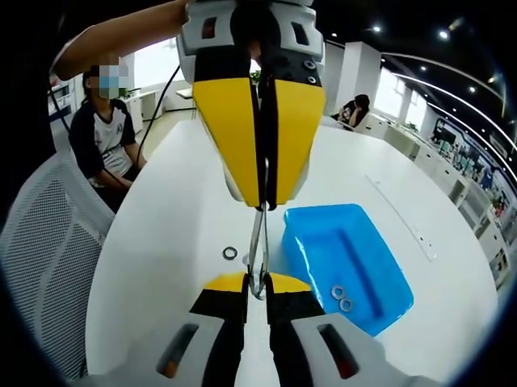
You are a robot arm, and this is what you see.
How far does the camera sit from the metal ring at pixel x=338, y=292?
around 6.6in
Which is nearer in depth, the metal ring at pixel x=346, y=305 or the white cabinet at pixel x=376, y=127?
the metal ring
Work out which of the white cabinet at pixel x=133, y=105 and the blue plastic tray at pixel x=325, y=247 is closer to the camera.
the blue plastic tray
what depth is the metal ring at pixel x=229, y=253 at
around 8.0in
